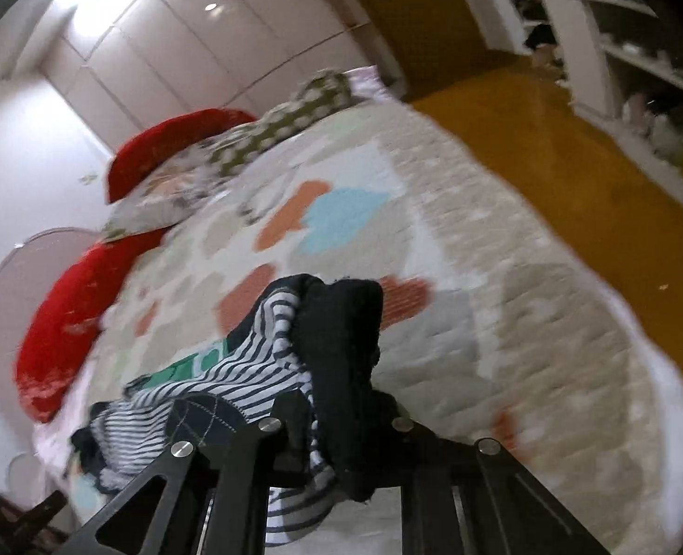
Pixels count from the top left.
Operator: From the camera, how far is the surface at x=342, y=149?
Robot: Estimated at 37.5 cm.
Operator: Tell me how far into the scene the surface at x=277, y=455 sits, measured from the camera.
Robot: Looks like 6.7 cm.
Operator: Report the depth value at the surface at x=360, y=416.
Robot: 7.0 cm from the camera.
Operator: I want to know how far the surface at x=228, y=285 is from the camera.
Robot: About 32.1 cm from the camera.
Operator: For this image, determine the depth of the surface at x=184, y=83.
Robot: Around 153.3 cm.
